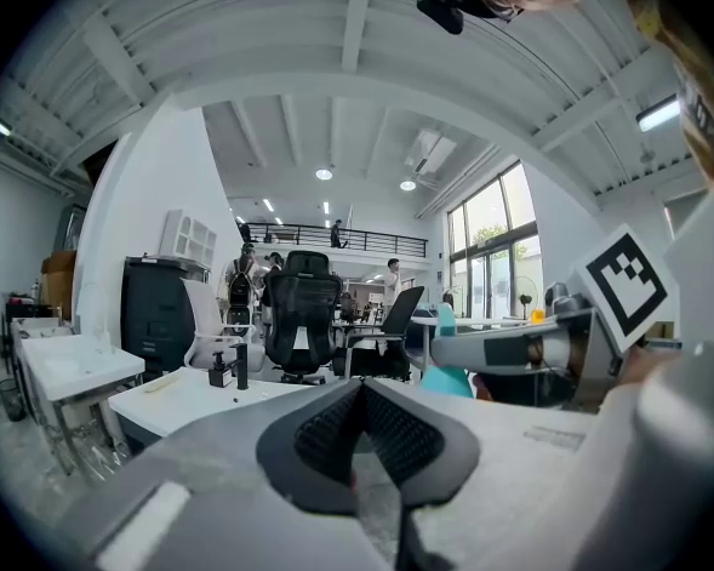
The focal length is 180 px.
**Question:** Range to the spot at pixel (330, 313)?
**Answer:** 128 centimeters

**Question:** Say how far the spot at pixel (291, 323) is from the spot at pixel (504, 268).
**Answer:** 487 centimeters

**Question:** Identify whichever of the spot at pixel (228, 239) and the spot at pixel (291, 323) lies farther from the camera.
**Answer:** The spot at pixel (228, 239)

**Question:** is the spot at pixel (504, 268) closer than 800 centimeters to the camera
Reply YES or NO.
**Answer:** YES

